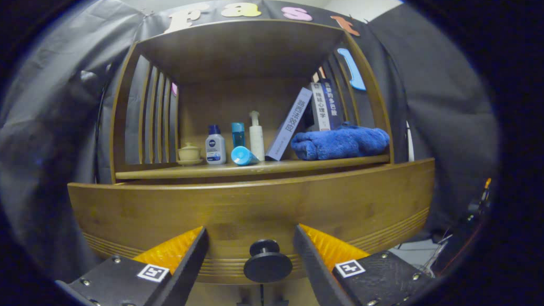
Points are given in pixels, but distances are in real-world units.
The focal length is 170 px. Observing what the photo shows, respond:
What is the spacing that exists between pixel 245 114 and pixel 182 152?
0.269 metres

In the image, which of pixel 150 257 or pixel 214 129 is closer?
pixel 150 257

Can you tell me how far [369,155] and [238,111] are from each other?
18.60 inches

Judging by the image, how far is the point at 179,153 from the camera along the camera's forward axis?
0.477 metres

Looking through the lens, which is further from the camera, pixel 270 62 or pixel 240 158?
pixel 270 62

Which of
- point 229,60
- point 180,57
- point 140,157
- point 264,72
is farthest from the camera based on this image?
point 264,72

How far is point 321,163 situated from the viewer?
25.6 centimetres

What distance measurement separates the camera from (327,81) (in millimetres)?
462

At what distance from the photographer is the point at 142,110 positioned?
33.7cm

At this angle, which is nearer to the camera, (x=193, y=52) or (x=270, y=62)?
(x=193, y=52)

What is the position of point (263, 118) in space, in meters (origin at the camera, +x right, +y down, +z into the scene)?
(-0.027, -0.142, 0.608)

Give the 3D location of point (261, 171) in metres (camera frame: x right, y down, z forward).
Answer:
(-0.014, 0.029, 0.241)

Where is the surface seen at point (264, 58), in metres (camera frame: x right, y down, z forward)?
(-0.014, -0.362, 0.490)

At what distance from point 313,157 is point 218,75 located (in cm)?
51.4

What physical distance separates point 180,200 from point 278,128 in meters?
0.499

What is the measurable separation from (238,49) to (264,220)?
0.519m

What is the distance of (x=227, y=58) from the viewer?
18.33 inches

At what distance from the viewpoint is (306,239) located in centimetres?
12.0

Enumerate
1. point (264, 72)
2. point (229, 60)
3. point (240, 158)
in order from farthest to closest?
point (264, 72), point (229, 60), point (240, 158)

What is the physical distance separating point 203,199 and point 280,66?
57.8 centimetres

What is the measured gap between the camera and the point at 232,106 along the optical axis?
60.0 centimetres

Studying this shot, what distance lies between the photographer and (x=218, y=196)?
0.511 ft

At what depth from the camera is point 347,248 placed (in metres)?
0.098
